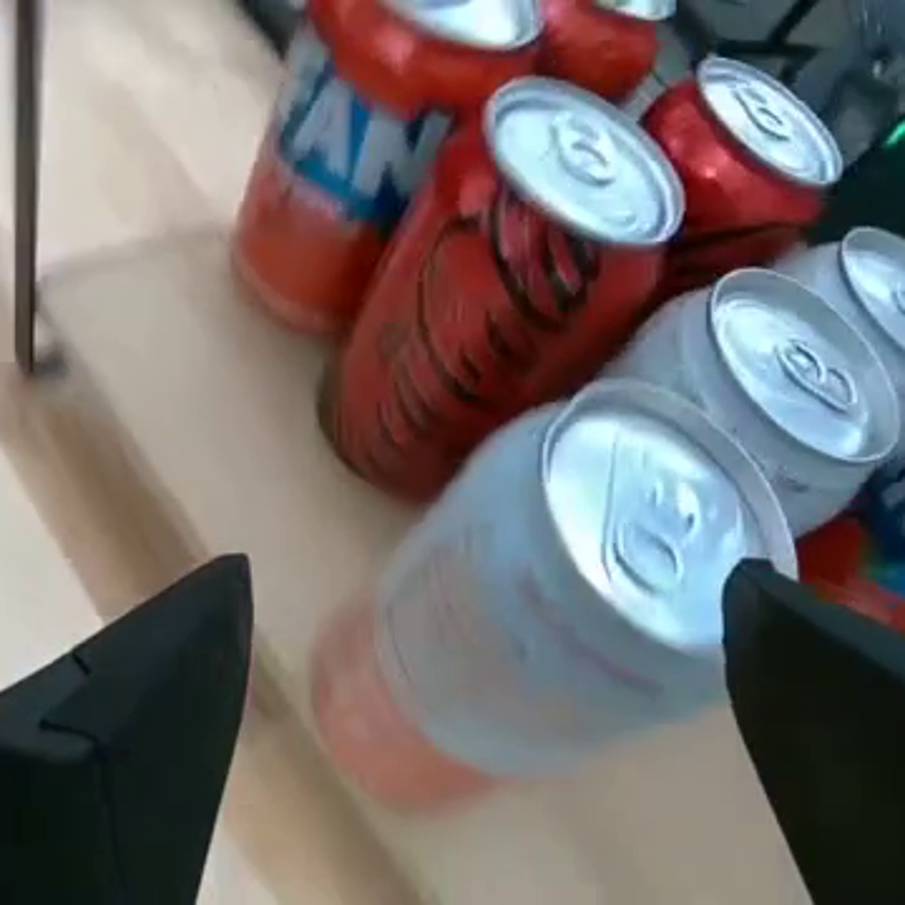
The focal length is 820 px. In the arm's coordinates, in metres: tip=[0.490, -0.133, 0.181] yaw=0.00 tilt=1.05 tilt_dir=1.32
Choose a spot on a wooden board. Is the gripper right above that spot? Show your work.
Wooden board: at (652, 828)
Going straight down, the gripper lands at: (218, 844)
Error right in the image: about 0.123 m
Error up in the image: about 0.006 m
Image right, in the arm's axes = (cos(yaw), sin(yaw)) = (cos(0.00), sin(0.00)) = (1.000, 0.000)
Image up, in the arm's axes = (-sin(yaw), cos(yaw)) = (0.000, 1.000)
Move = error right * image right + error up * image up = 0.123 * (1.000, 0.000) + 0.006 * (0.000, 1.000) = (0.123, 0.006) m
Target = tip + move = (0.490, -0.133) + (0.123, 0.006) = (0.613, -0.127) m
Length of the move = sqrt(0.123^2 + 0.006^2) = 0.123 m
Lined up (within 0.02 m)? 0.123 >= 0.02, so no
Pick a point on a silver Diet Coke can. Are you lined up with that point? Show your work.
Silver Diet Coke can: at (871, 272)
Going straight down, the gripper lands at: (218, 844)
Error right in the image: about 0.123 m
Error up in the image: about 0.122 m
Image right, in the arm's axes = (cos(yaw), sin(yaw)) = (cos(0.00), sin(0.00)) = (1.000, 0.000)
Image up, in the arm's axes = (-sin(yaw), cos(yaw)) = (0.000, 1.000)
Move = error right * image right + error up * image up = 0.123 * (1.000, 0.000) + 0.122 * (0.000, 1.000) = (0.123, 0.122) m
Target = tip + move = (0.490, -0.133) + (0.123, 0.122) = (0.613, -0.011) m
Length of the move = sqrt(0.123^2 + 0.122^2) = 0.173 m
Lined up (within 0.02 m)? 0.173 >= 0.02, so no
